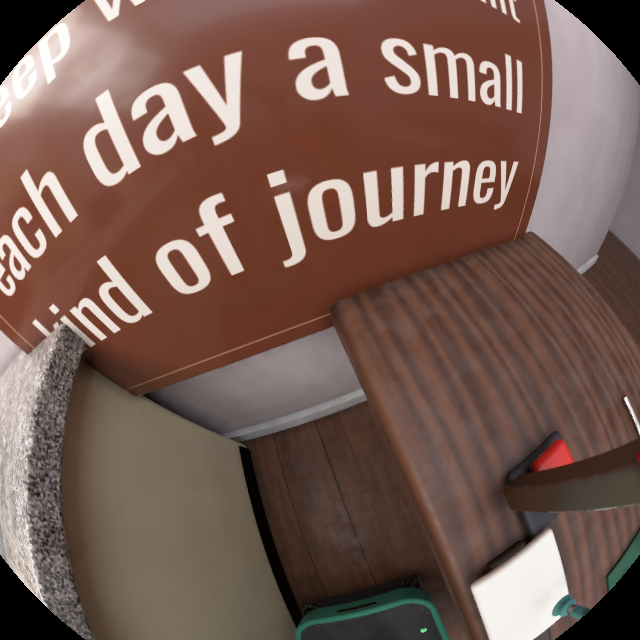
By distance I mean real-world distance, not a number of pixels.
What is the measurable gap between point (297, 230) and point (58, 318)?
1.548 ft

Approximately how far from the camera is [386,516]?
2.406 ft

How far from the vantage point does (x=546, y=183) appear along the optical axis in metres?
0.440

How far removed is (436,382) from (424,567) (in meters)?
0.991

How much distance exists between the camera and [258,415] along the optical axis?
928mm

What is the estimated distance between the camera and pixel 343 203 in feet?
1.013

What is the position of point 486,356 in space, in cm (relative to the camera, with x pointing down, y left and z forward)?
(6.0, -27.2, 32.2)

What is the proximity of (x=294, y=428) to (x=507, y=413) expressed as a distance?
3.203 feet

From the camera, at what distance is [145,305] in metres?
0.318

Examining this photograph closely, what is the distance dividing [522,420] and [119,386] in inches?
32.35

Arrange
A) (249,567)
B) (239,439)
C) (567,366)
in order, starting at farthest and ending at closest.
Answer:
(239,439)
(249,567)
(567,366)

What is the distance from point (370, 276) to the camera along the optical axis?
1.416ft

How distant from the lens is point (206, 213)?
259 mm

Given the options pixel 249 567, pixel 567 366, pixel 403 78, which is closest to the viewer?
pixel 403 78

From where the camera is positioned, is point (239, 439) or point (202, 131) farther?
point (239, 439)

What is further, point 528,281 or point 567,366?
point 528,281

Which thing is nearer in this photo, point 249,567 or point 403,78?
point 403,78

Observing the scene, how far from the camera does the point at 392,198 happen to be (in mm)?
321

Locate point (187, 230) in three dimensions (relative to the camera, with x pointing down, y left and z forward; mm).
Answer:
(-117, 173, 265)

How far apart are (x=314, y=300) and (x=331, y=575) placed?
44.08 inches

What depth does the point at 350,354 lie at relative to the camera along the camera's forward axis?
0.398 m

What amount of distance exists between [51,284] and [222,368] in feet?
1.596

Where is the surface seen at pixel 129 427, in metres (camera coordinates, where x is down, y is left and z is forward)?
(0.261, 0.462, 0.409)
